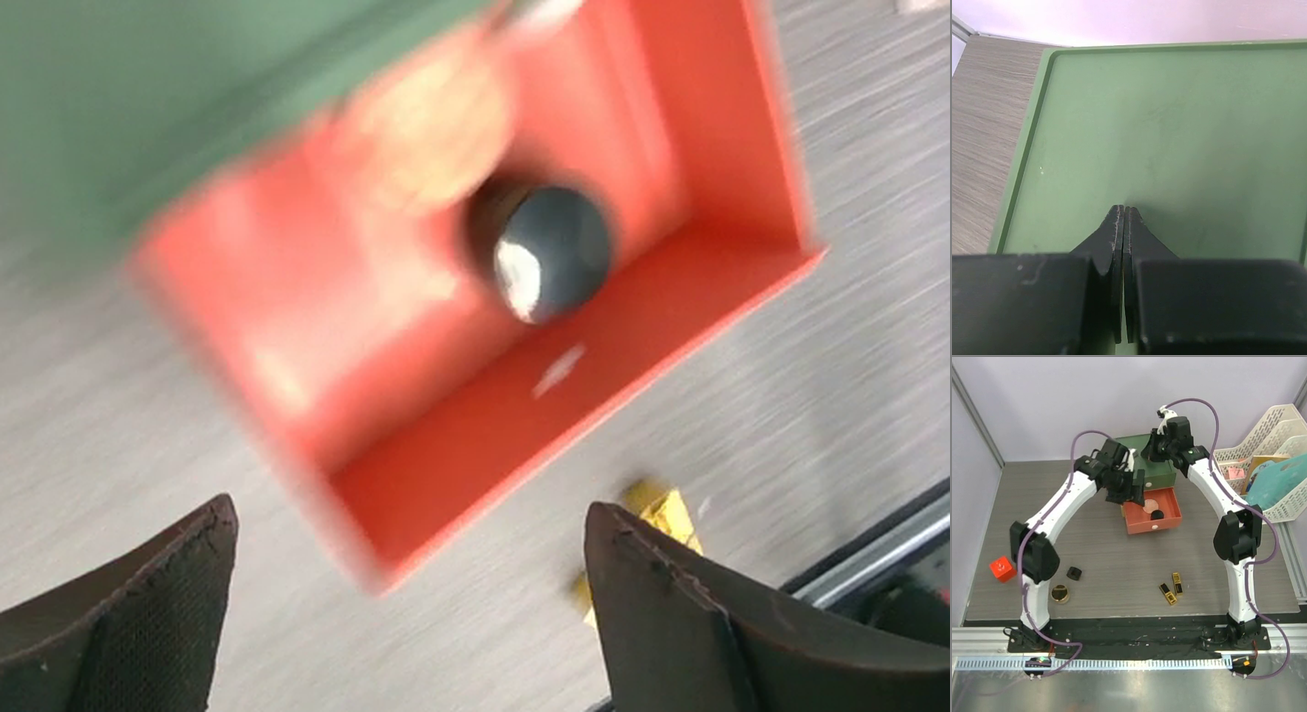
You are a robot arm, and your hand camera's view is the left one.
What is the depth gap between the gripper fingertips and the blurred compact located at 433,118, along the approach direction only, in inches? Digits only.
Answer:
4.9
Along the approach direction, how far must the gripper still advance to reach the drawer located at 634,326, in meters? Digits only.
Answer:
0.099
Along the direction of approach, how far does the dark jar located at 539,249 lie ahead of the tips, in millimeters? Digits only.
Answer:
108
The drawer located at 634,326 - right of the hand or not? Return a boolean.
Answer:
True
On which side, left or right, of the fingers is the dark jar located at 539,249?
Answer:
right
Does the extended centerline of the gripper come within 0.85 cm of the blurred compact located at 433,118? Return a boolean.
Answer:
False
